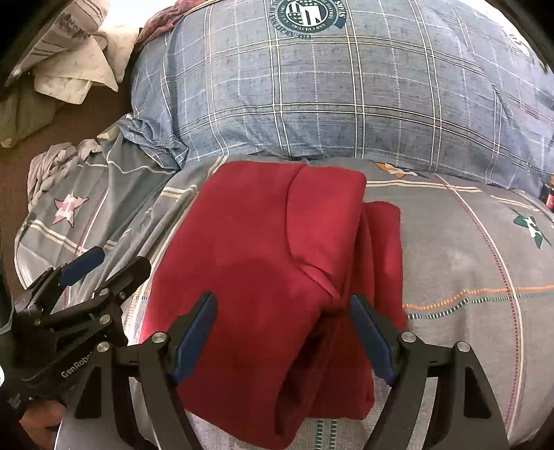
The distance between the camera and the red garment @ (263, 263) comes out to 4.9 in.
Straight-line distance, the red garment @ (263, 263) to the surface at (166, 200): 9.5 in.
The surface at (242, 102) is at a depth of 14.0 in.
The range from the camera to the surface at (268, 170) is 7.1 in.
